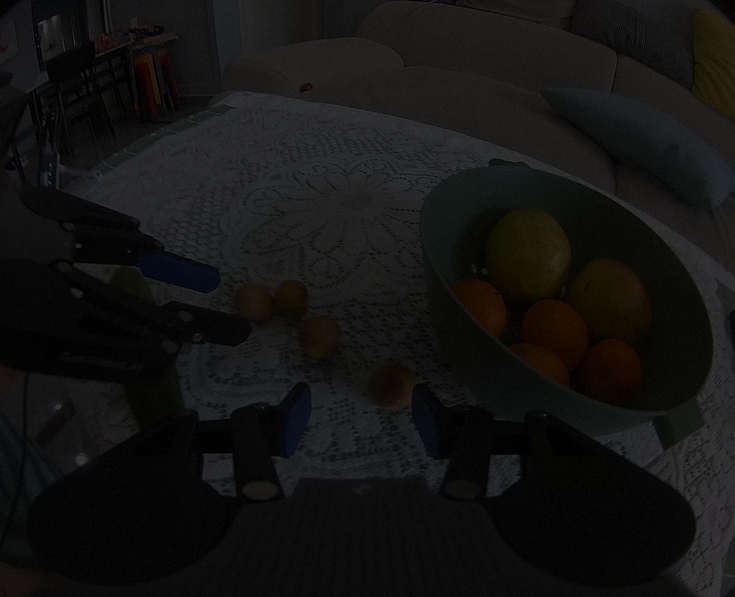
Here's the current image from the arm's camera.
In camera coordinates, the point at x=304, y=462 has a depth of 16.7 cm.
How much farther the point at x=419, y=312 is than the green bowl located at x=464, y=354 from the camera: 8.9 cm.
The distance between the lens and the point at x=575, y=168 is 45.7 cm.
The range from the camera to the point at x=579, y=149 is 49.8 cm.
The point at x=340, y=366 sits 20.7 cm from the camera.
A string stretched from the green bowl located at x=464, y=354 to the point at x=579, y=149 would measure 59.5 cm.
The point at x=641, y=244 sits 18.7 cm from the camera.
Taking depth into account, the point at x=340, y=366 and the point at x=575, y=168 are 51.9 cm apart.
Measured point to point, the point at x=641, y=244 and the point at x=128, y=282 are 37.3 cm apart.
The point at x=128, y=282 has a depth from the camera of 20.5 cm.
